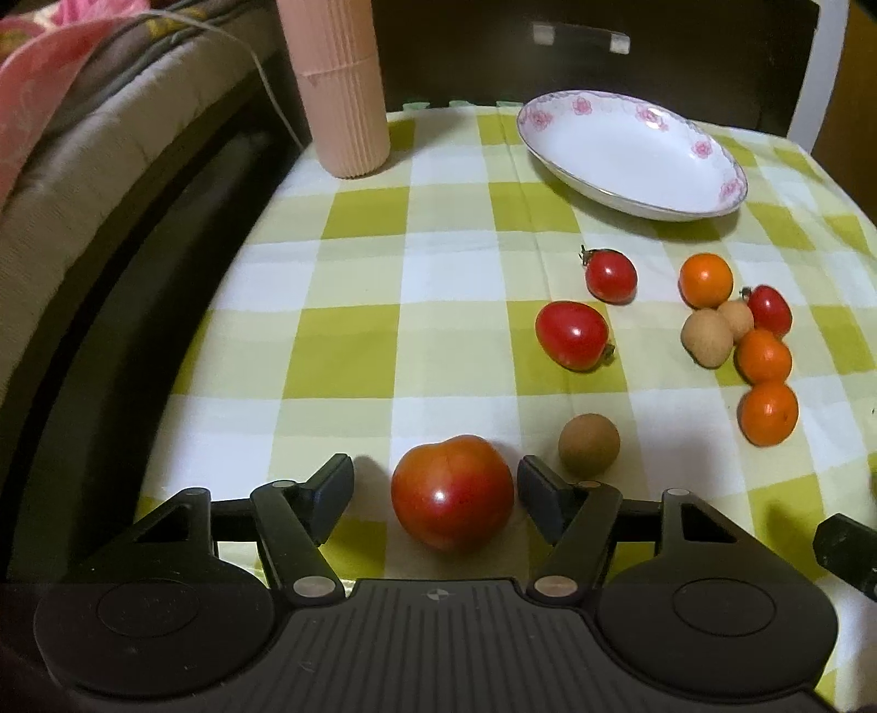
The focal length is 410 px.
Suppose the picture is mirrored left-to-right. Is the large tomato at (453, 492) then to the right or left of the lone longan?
right
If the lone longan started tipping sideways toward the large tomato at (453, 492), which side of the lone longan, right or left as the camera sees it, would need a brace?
left
